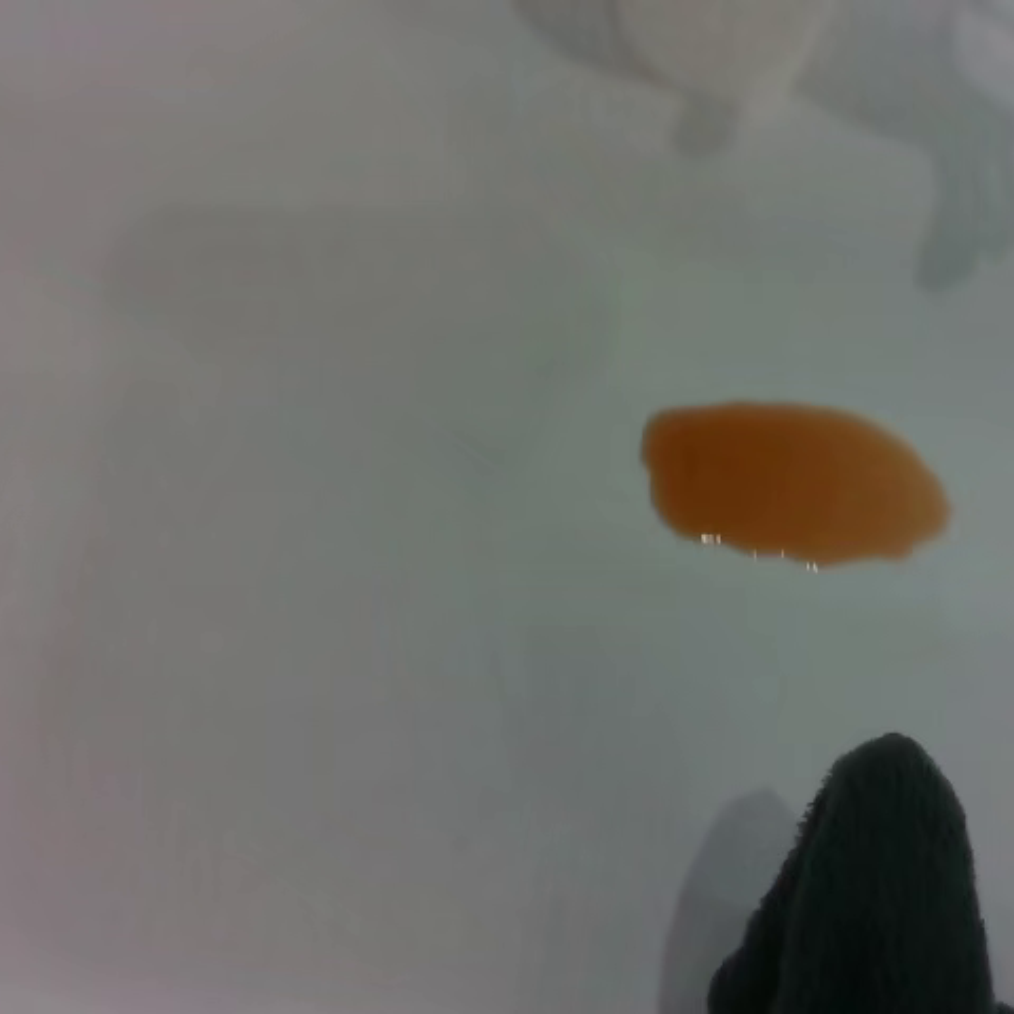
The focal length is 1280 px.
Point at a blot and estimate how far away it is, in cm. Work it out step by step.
Pixel: (808, 484)
Opposite edges: (651, 484), (941, 484)
Size in the image = 941 − 651 = 290 px
Physical size ≈ 6.6 cm
Depth = focal length × physical size / size in the image = 1280 × 6.6 / 290 = 29.1 cm
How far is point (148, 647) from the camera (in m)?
0.226
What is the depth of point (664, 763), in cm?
23.7
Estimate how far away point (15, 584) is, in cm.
22.7
